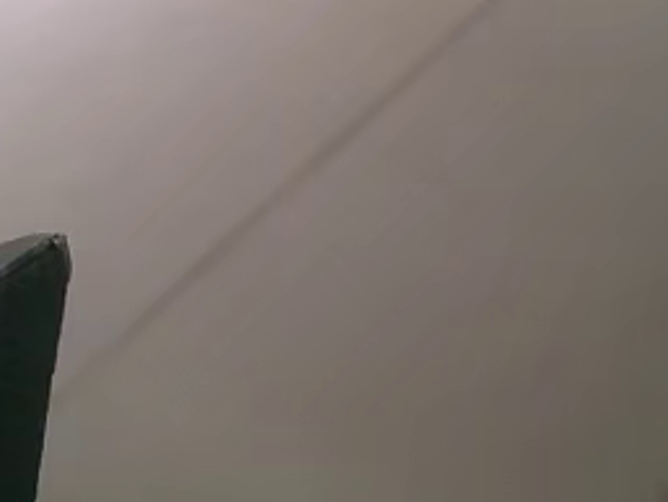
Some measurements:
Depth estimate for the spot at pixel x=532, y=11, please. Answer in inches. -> Depth: 16.9 in.
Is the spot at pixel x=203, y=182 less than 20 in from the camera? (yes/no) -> Yes.
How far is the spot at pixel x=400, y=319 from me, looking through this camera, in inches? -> That's 11.9 in.
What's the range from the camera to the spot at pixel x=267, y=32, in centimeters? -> Around 42.6 cm.
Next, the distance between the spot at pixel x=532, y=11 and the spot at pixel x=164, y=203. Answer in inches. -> It comes to 7.2 in.
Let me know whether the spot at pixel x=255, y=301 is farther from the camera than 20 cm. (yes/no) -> Yes.
